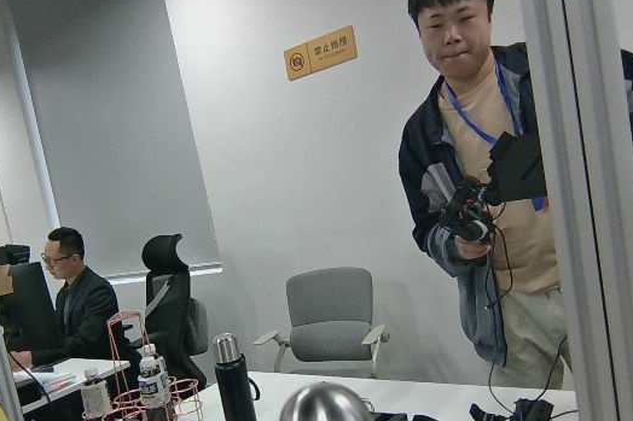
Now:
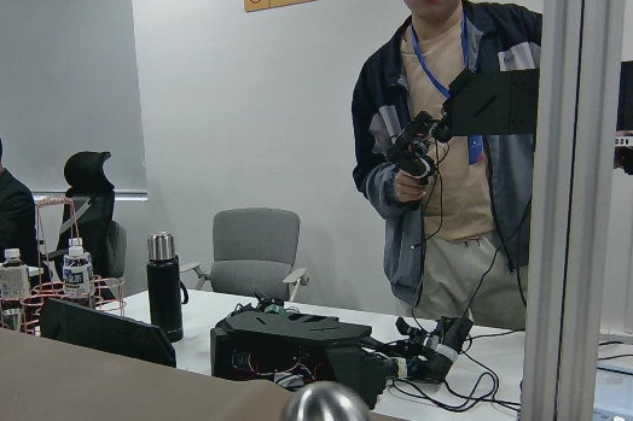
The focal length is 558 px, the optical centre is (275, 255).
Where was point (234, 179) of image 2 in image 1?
[302, 240]
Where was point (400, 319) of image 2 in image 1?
[474, 406]
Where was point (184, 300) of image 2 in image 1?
[256, 396]
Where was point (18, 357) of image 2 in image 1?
out of view
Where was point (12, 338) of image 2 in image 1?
out of view
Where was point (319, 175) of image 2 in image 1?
[385, 226]
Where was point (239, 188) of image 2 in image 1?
[308, 249]
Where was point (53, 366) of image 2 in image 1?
out of view
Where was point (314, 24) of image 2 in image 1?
[357, 81]
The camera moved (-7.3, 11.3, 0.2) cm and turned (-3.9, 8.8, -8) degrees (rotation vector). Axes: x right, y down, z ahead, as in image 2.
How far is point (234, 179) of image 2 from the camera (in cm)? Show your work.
Match in image 1: (302, 240)
Lens distortion: small
With the camera's turn undone = (302, 240) rotated by (3.9, -8.8, 8) degrees = (221, 200)
Parallax in y = 200 - 179 = 21 px
Pixels from centre = 200 - 255 = -55 px
Depth = (focal length × move down - pixels from centre × move ahead) / parallax = (558 × 11.3 - (-55) × 0.2) / 21 = (6305.4 - (-11)) / 21 = 6316.4 / 21 = 300.8 cm
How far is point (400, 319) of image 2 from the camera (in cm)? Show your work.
Match in image 1: (474, 406)
Lens distortion: small
With the camera's turn undone = (474, 406) rotated by (3.9, -8.8, 8) degrees = (361, 380)
Parallax in y = 380 - 319 = 61 px
Pixels from centre = 380 - 255 = 125 px
Depth = (focal length × move down - pixels from centre × move ahead) / parallax = (558 × 11.3 - 125 × 0.2) / 61 = (6305.4 - 25) / 61 = 6280.4 / 61 = 103.0 cm
